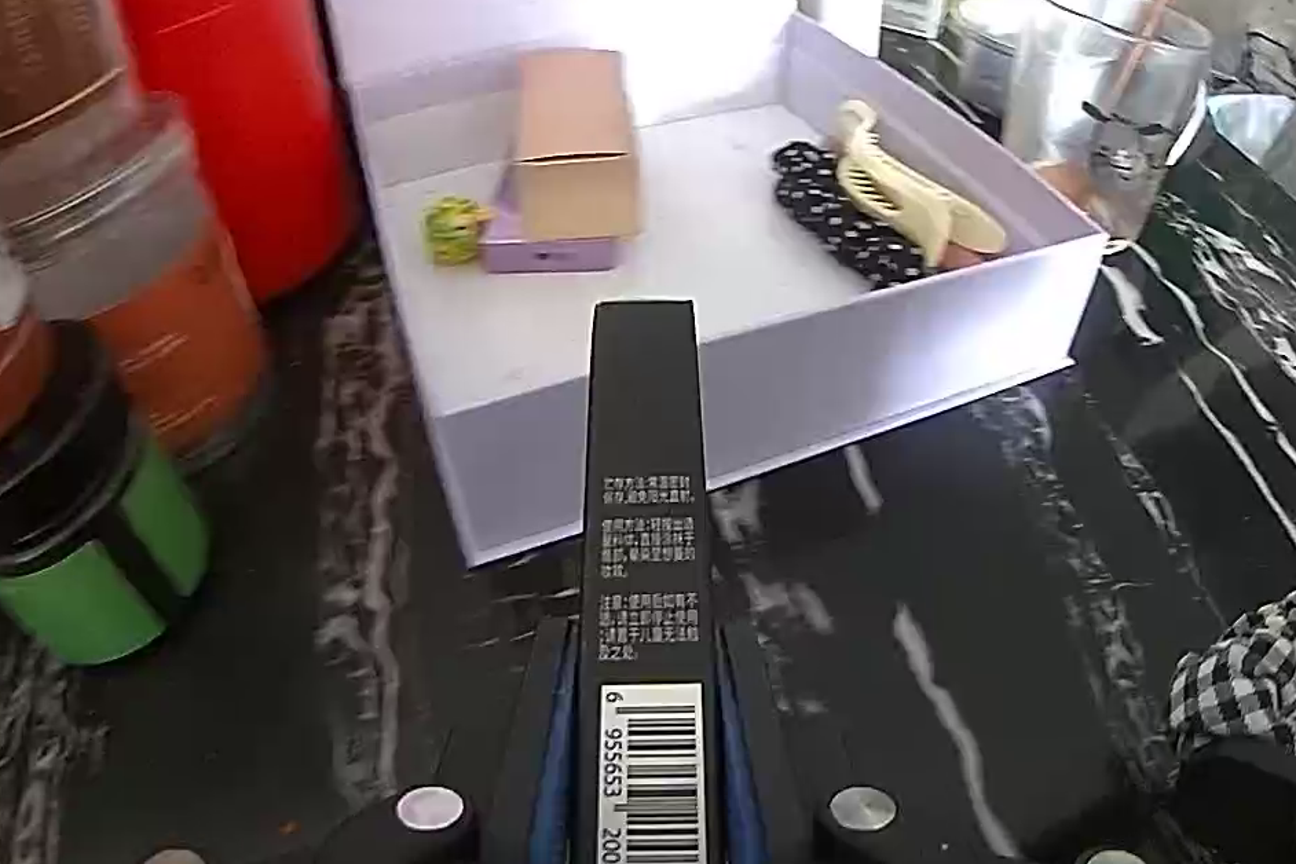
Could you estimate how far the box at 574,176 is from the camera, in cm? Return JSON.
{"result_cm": 28.6}
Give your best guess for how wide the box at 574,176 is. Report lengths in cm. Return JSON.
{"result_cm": 4.2}
